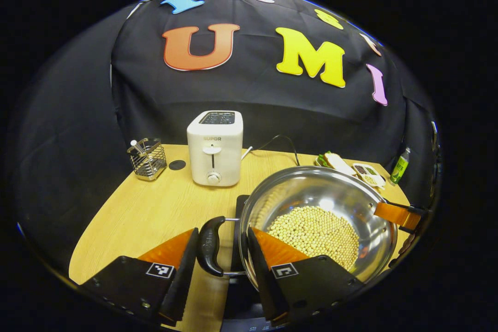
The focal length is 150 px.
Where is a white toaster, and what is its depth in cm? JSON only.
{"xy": [215, 129], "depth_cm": 27.6}
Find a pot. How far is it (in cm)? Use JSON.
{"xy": [303, 186], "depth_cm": 21.7}
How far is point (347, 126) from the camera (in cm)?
47.7
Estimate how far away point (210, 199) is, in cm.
32.1
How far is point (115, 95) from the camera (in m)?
0.42
